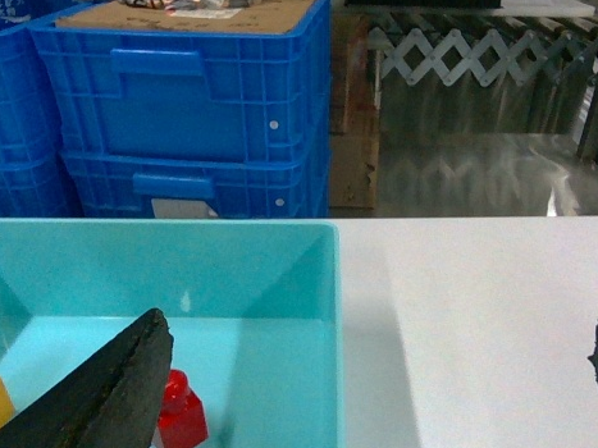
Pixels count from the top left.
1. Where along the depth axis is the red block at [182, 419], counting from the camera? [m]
Its depth is about 0.346 m.
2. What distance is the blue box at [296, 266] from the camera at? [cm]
I'd say 44.1 cm.
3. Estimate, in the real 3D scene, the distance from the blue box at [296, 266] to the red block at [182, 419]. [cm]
Roughly 15.1 cm in a straight line.
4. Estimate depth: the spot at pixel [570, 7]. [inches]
About 60.8 in from the camera.
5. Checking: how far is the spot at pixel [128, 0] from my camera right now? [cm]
Depth: 75.5 cm.
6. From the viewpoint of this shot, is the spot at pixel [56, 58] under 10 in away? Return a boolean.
false
